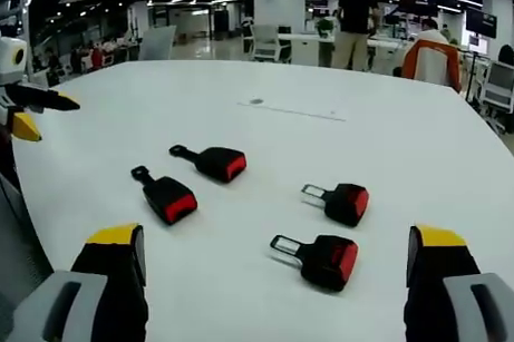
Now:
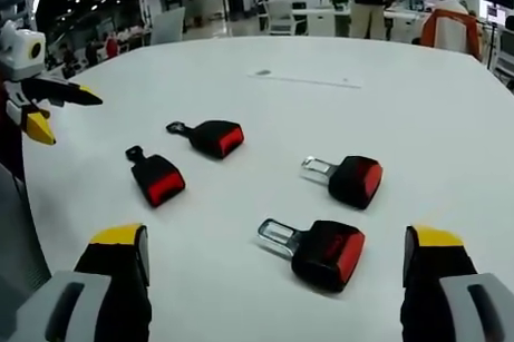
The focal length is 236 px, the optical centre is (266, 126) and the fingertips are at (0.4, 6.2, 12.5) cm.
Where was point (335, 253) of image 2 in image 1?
[337, 260]
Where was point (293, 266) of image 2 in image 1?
[303, 273]
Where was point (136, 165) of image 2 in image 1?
[146, 185]
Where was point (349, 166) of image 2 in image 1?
[341, 192]
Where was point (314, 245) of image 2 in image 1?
[320, 254]
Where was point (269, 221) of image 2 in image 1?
[279, 236]
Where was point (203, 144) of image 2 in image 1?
[209, 169]
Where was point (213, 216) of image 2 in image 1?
[226, 233]
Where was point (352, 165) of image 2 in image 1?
[344, 191]
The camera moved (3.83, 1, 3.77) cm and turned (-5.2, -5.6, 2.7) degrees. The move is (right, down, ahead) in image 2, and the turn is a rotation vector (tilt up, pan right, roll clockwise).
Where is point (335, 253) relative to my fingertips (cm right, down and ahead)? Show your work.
Match in image 1: (337, 260)
Lens distortion: too large to triangulate
Depth ≈ 14.3 cm
Right of the camera ≈ 4.8 cm
Down from the camera ≈ 8.9 cm
From the fingertips = (right, down, depth) - fingertips = (4.8, 8.9, 14.3) - (0.4, 6.2, 12.5) = (4.4, 2.7, 1.8) cm
Would the fingertips close on that exact spot? no
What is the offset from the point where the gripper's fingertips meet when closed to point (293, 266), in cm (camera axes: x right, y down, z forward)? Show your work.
Match in image 1: (303, 273)
Lens distortion: too large to triangulate
Depth ≈ 15.5 cm
Right of the camera ≈ 2.1 cm
Down from the camera ≈ 10.6 cm
From the fingertips = (right, down, depth) - fingertips = (2.1, 10.6, 15.5) - (0.4, 6.2, 12.5) = (1.7, 4.4, 3.0) cm
Would the fingertips close on that exact spot? no
